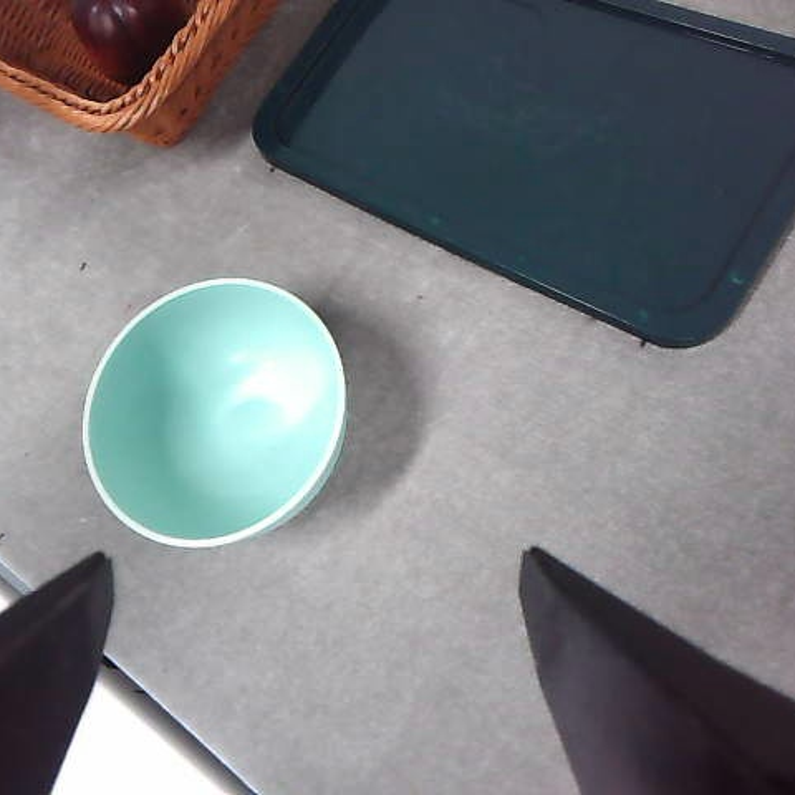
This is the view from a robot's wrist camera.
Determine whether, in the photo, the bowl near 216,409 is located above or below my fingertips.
above
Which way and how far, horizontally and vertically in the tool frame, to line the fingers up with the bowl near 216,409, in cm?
5.1 left, 7.0 down
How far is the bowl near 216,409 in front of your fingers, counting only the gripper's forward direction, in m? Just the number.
0.241
